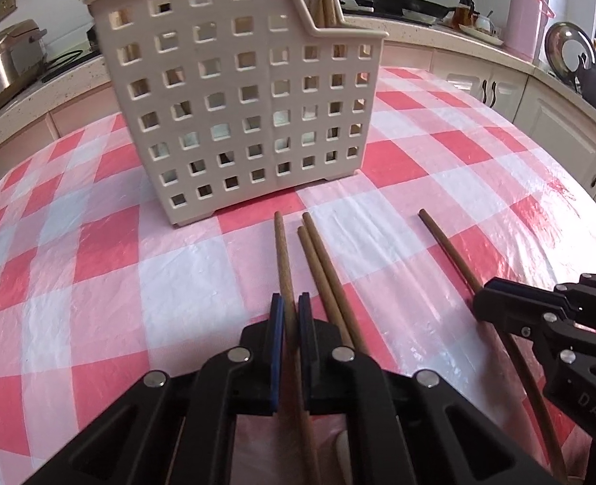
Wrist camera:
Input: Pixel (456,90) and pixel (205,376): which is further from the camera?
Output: pixel (456,90)
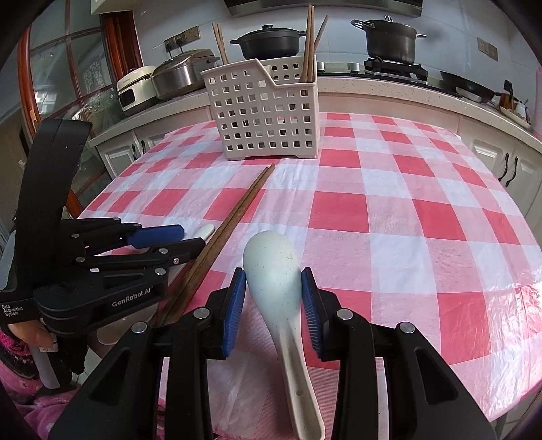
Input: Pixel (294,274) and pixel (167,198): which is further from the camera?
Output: pixel (167,198)
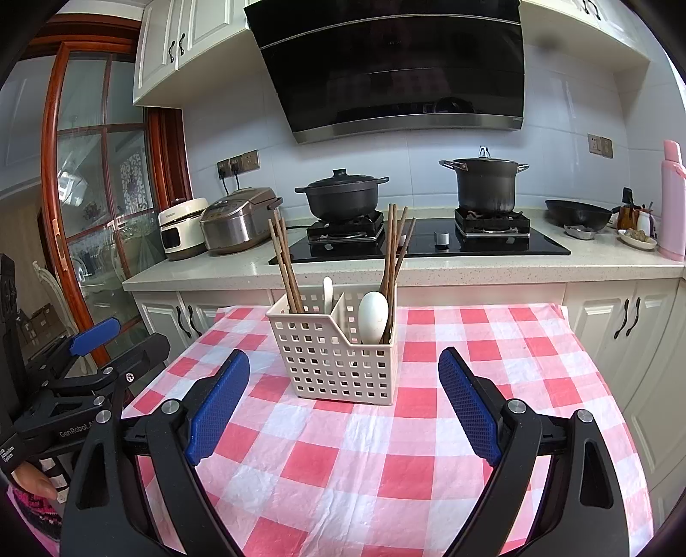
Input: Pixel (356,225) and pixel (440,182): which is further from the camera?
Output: pixel (440,182)
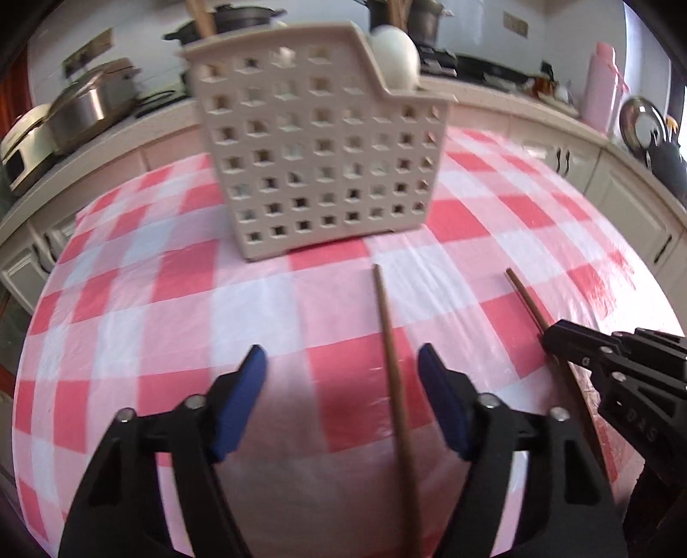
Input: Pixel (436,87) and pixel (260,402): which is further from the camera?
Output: pixel (436,87)
